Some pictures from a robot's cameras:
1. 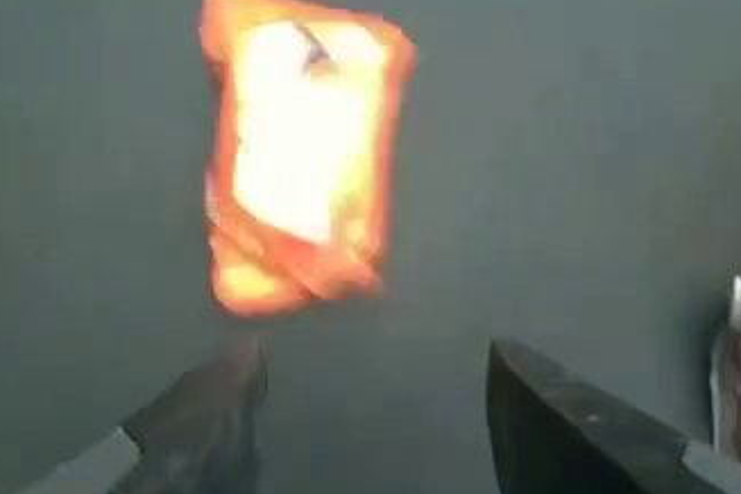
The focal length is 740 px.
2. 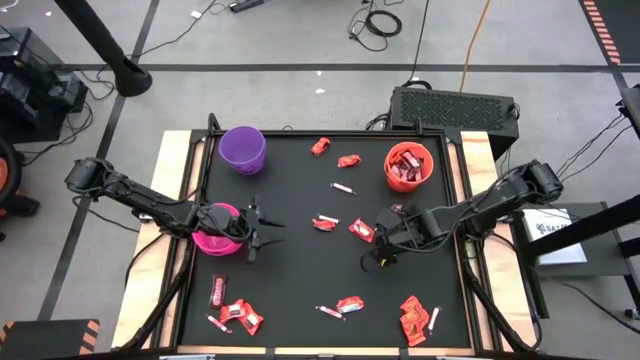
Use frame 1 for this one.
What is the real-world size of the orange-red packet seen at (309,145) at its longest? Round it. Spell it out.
Three inches.

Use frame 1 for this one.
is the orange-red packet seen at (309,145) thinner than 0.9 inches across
No.

